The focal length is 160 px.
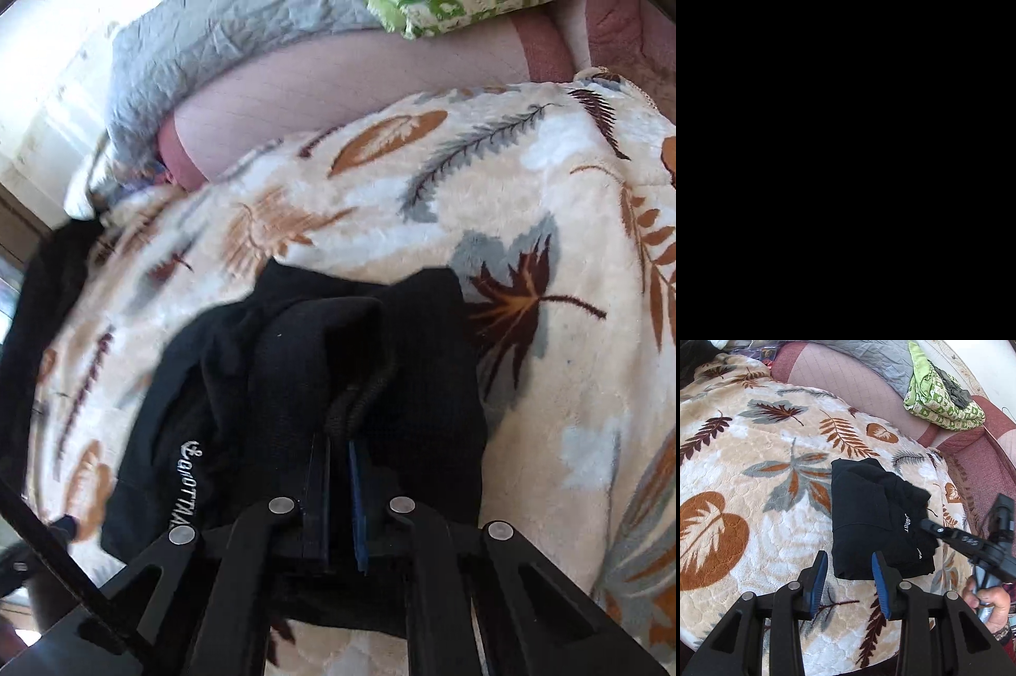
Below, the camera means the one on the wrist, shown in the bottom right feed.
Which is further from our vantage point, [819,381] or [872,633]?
[819,381]

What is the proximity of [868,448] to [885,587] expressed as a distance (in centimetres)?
35.0

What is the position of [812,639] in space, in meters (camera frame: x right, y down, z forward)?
(-0.040, 0.146, 0.129)

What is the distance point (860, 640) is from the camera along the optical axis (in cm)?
15.1

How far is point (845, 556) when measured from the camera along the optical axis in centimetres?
16.4

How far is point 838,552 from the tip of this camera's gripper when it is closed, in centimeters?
4.1

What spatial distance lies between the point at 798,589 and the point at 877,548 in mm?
115

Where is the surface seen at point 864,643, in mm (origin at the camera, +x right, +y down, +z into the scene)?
(21, 177, 151)

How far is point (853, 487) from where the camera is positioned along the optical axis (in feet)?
0.67

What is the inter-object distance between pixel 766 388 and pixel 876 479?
1.375 feet

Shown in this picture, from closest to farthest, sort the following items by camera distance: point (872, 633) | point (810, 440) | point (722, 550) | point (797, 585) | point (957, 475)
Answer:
1. point (797, 585)
2. point (722, 550)
3. point (872, 633)
4. point (810, 440)
5. point (957, 475)

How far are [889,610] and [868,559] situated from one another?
103 mm

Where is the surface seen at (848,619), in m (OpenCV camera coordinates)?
(0.000, 0.135, 0.159)

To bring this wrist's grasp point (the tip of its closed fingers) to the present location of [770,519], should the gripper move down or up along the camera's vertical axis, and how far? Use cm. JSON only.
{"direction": "up", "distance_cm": 2.5}

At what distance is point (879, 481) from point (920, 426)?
568mm

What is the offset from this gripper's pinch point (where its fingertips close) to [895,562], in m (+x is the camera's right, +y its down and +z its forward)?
(0.054, 0.025, 0.045)

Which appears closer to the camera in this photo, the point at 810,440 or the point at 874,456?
the point at 810,440

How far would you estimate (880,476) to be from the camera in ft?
0.76

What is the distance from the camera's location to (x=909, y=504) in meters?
0.23

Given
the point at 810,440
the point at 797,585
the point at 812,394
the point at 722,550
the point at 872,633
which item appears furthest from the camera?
the point at 812,394

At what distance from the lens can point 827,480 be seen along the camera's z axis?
257 millimetres

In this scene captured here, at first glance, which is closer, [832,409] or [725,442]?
[725,442]

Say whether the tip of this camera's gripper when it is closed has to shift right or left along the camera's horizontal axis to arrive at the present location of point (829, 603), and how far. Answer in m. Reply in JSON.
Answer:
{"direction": "left", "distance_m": 0.023}

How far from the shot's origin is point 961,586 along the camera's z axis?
297 millimetres

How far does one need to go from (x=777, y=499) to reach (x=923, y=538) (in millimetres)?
208

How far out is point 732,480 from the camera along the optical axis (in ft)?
0.56

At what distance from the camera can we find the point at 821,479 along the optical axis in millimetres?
252
